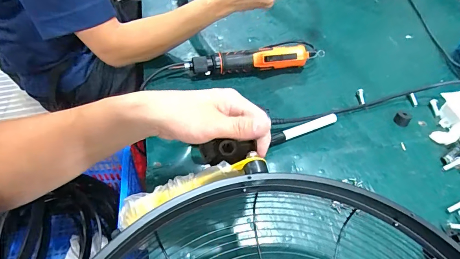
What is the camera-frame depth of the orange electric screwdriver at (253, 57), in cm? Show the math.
Edge pixels: (172, 68), (316, 52)
True size parallel to the image plane: about 28.4 cm
Apparent size = sqrt((316 - 172)^2 + (68 - 52)^2) = 145 px
Focal length: about 310 px
Depth = focal length * true size / apparent size = 310 * 28.4 / 145 = 60.7 cm
